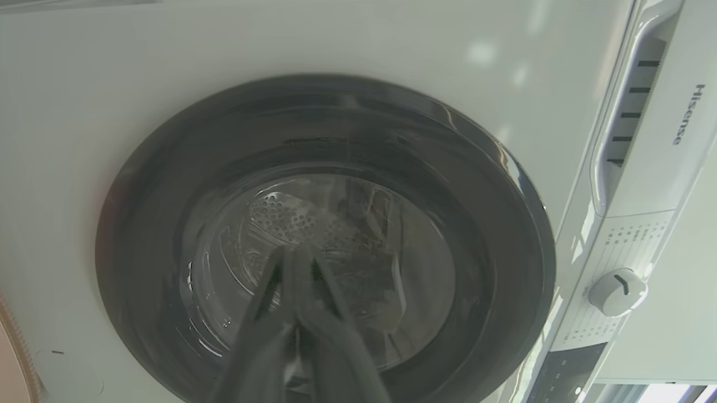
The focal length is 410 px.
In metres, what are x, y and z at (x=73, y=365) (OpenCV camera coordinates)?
(-0.435, 0.251, 0.554)

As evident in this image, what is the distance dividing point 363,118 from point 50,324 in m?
0.527

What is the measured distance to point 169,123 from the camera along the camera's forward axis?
1.154 feet

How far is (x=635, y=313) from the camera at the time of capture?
58.7 cm

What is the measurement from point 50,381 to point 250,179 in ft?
1.747

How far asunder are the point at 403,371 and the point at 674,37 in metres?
0.438

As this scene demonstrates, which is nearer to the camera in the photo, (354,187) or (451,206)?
(451,206)

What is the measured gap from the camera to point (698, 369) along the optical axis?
0.650 meters

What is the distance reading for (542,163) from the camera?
42.3 cm

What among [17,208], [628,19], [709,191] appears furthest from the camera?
[709,191]

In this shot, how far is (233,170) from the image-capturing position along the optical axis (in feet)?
1.229

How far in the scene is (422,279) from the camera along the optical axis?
1.628ft

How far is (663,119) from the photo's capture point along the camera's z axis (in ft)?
1.378

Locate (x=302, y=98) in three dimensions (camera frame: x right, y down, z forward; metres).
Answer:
(-0.047, -0.087, 0.347)

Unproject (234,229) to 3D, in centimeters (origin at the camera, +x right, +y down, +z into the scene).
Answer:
(-15.3, 3.4, 49.0)

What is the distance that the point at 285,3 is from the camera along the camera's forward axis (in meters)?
0.345

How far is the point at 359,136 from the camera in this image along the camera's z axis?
0.362m

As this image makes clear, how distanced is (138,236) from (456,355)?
1.237ft

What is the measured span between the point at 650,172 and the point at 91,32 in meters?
0.558

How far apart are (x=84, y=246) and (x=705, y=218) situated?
0.757 m

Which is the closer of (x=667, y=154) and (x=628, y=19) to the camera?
(x=628, y=19)

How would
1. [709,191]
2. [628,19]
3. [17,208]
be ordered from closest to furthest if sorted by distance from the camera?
[628,19] < [17,208] < [709,191]
